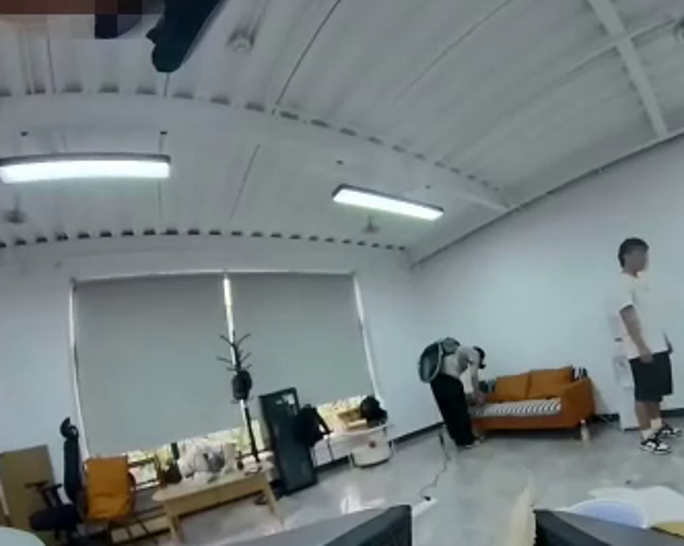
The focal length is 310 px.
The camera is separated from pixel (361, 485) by 2.587m.
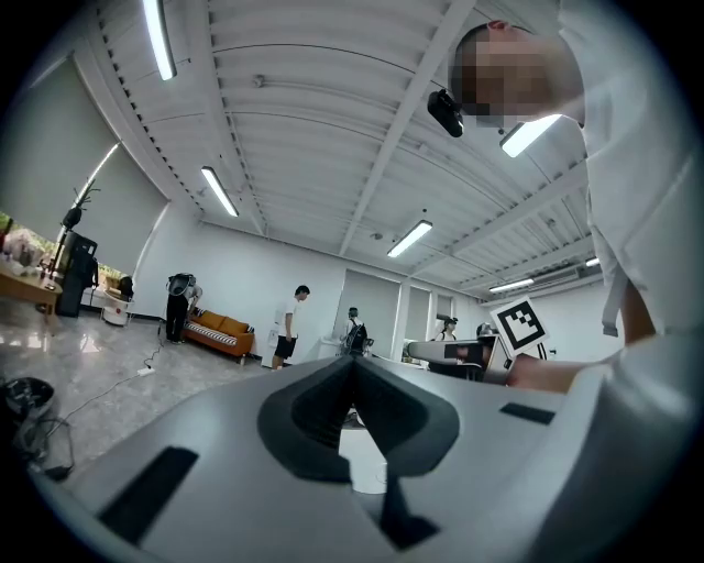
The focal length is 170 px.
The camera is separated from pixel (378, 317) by 3.875m.
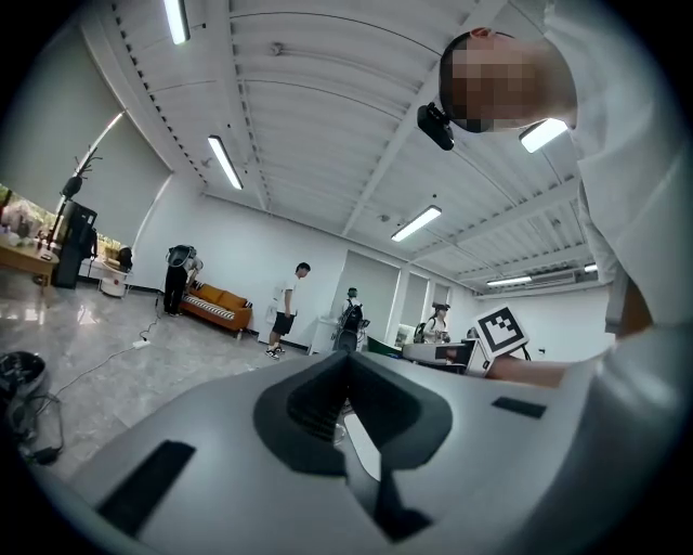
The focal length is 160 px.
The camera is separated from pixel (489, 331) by 0.194m.
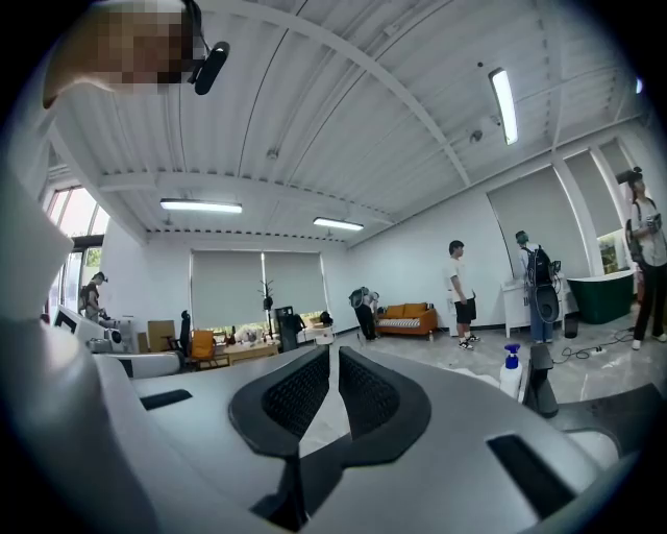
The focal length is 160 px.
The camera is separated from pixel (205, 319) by 2.818m.
